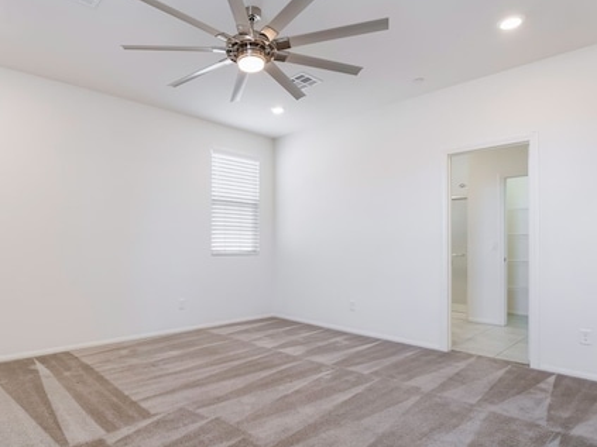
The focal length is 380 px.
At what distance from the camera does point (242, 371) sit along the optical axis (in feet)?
11.1

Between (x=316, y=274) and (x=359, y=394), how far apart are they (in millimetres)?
2741

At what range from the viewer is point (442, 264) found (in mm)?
4462

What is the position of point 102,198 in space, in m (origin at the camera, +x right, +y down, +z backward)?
(-2.32, -0.30, -4.19)

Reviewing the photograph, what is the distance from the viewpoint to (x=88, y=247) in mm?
4028

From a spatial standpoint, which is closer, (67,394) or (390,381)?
(67,394)

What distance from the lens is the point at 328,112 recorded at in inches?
202

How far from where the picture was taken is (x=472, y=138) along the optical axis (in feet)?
14.3

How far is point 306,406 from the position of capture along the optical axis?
2693 millimetres

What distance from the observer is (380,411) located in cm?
271

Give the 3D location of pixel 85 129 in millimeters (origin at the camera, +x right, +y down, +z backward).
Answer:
(-2457, -1085, -4080)

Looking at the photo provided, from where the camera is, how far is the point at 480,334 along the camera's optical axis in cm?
524

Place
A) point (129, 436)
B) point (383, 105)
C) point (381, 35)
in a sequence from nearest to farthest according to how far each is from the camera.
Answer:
point (129, 436) < point (381, 35) < point (383, 105)

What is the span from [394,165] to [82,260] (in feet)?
12.8

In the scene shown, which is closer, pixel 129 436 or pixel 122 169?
pixel 129 436

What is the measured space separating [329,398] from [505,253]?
437 centimetres

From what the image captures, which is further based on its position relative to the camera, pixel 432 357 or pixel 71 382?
pixel 432 357

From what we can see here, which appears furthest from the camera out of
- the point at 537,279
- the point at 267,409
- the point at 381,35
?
the point at 537,279

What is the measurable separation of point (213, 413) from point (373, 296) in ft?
9.81

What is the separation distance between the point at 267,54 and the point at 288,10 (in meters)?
0.39

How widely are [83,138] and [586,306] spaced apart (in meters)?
5.27

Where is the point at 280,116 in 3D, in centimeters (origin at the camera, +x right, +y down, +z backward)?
(-28, -144, -519)

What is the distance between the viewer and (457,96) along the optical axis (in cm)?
449
